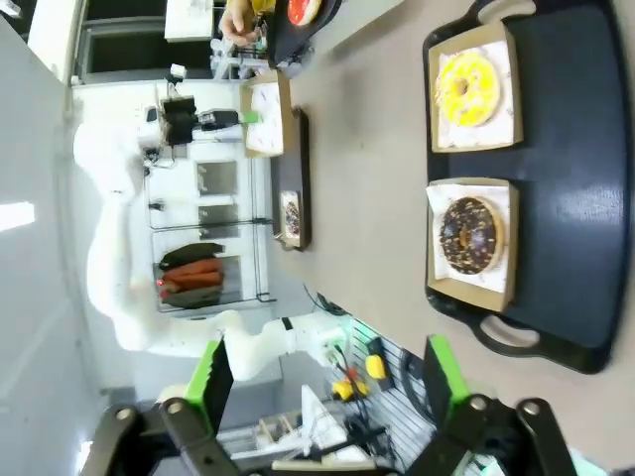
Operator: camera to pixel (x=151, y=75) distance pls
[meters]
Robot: 3.62 m.
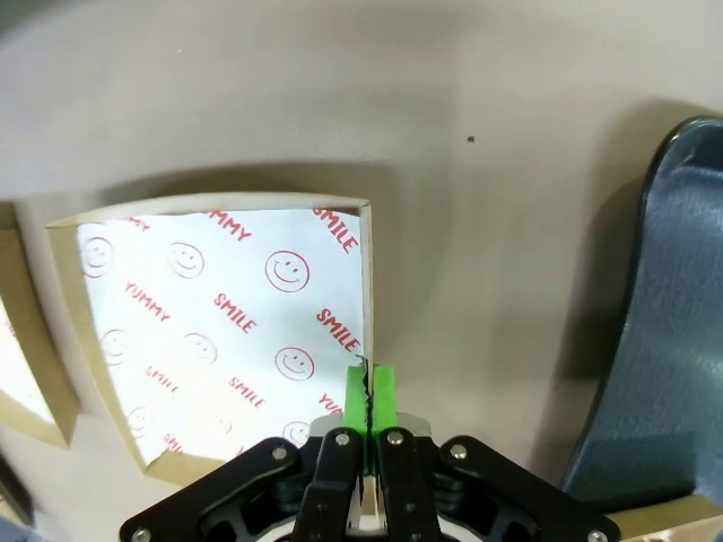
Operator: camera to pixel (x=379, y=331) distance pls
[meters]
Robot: 0.17 m.
